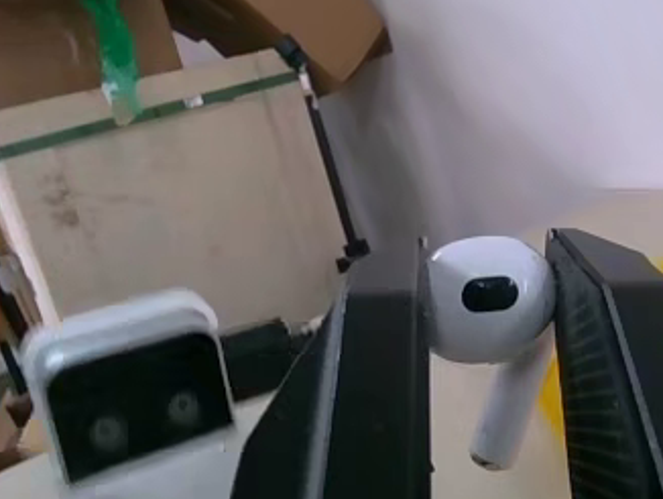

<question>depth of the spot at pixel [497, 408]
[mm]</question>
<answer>111 millimeters</answer>
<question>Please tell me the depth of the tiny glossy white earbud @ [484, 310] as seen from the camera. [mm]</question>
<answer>96 millimeters</answer>
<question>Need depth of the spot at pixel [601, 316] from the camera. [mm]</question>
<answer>74 millimeters</answer>
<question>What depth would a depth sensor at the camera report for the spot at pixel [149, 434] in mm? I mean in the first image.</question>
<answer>215 millimeters</answer>
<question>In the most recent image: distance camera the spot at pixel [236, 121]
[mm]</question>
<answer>1039 millimeters</answer>
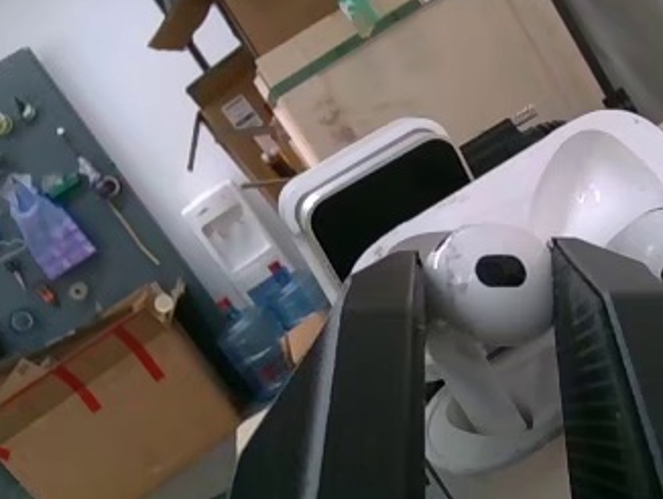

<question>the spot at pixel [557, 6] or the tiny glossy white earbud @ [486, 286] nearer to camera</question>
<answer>the tiny glossy white earbud @ [486, 286]</answer>
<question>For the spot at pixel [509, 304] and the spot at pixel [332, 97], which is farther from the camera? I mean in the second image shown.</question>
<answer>the spot at pixel [332, 97]</answer>
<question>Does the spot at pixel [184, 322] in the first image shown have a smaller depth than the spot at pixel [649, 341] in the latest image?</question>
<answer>no</answer>
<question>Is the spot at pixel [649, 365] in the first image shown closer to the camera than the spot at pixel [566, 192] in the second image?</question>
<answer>yes</answer>
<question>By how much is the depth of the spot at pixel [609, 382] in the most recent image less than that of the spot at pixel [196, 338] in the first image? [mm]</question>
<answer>147 millimeters</answer>
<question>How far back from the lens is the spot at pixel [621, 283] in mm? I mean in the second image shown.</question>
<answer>77 millimeters</answer>
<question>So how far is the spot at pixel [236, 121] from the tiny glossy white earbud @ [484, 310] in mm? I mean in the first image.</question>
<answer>968 millimeters</answer>
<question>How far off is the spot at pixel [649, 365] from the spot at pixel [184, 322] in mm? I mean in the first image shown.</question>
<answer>163 millimeters</answer>
